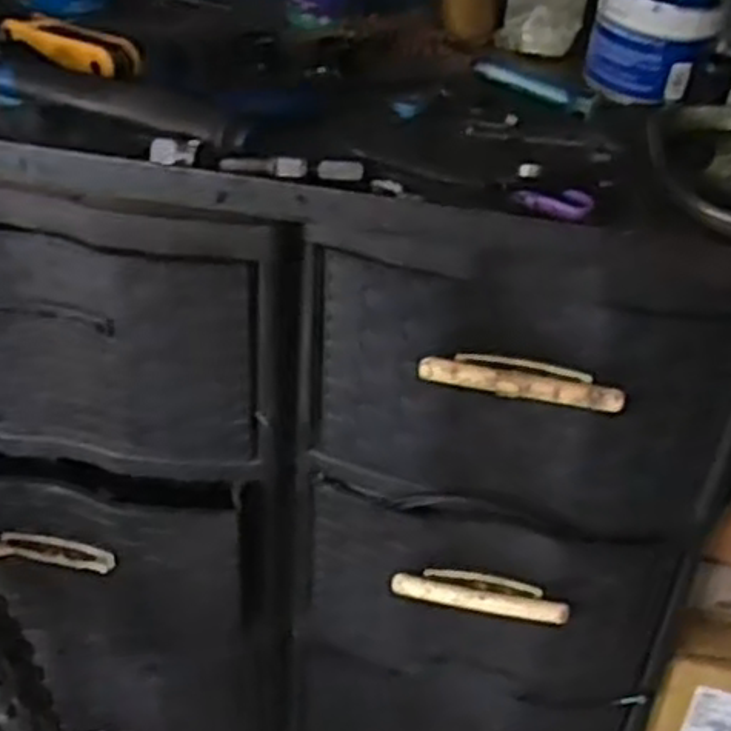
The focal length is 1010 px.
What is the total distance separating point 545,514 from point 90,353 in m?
0.368

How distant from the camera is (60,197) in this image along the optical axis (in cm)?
68.7

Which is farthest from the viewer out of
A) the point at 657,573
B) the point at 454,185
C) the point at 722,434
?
the point at 657,573

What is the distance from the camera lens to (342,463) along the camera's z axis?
2.618 feet

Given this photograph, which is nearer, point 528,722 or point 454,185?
point 454,185

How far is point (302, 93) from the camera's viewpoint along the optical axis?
0.791 meters

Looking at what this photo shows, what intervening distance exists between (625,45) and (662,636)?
49.8 centimetres

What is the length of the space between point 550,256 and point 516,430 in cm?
15.2

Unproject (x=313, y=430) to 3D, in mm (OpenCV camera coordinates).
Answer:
(-41, 51, 794)

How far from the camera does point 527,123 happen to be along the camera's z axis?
0.786 meters

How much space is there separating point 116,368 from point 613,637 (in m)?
0.463

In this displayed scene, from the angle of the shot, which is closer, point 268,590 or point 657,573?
point 657,573

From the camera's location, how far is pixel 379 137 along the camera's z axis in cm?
73.0

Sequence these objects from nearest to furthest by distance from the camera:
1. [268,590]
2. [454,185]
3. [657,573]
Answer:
[454,185]
[657,573]
[268,590]

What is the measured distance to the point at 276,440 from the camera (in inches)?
31.30

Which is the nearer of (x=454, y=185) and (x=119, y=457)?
(x=454, y=185)

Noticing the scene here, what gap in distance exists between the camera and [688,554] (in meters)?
0.810

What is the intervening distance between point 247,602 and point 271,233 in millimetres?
356

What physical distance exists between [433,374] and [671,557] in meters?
0.270

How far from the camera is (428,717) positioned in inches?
36.76

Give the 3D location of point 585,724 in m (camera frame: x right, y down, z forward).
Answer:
(0.202, 0.329, 0.912)

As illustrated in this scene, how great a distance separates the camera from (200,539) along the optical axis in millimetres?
814

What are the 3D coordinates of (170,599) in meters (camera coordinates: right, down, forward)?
(-0.167, 0.200, 0.872)
